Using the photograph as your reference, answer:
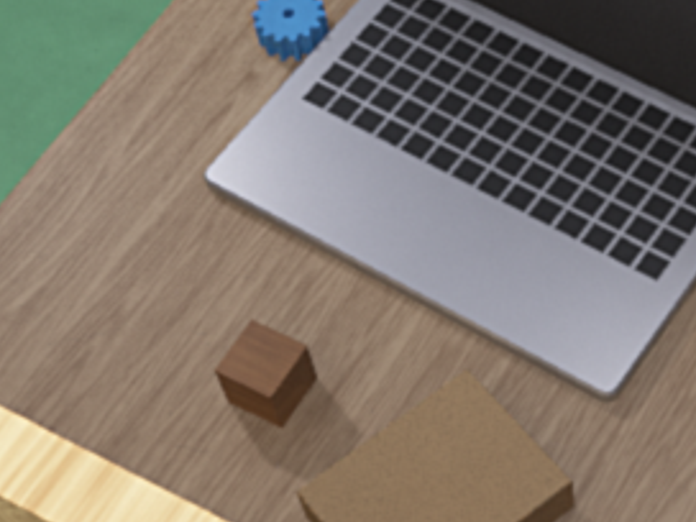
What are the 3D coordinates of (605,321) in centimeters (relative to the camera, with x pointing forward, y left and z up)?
(106.6, -15.0, -3.5)

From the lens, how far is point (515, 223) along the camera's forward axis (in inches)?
43.79

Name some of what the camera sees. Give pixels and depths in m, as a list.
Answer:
- laptop (538, 75): 1.172 m
- gear (290, 24): 1.211 m

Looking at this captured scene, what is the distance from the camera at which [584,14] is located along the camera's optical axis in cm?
113.7

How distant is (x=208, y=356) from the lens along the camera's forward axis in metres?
1.10

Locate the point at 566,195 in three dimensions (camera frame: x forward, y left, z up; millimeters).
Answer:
(1117, -133, 40)

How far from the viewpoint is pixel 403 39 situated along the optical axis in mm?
1201

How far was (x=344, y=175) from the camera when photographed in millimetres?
1150

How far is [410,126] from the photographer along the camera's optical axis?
116.3cm

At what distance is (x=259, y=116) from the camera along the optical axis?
1.18m

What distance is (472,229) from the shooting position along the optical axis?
1115 mm
